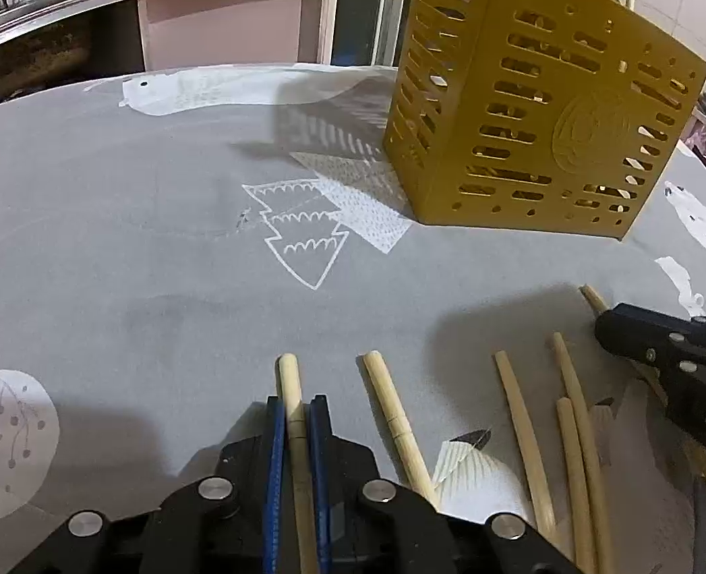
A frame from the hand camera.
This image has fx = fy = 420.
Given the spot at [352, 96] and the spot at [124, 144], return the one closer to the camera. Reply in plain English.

The spot at [124, 144], I think.

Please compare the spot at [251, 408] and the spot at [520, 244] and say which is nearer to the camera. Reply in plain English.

Looks like the spot at [251, 408].

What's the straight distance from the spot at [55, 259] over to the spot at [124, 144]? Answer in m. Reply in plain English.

That's roughly 0.088 m.

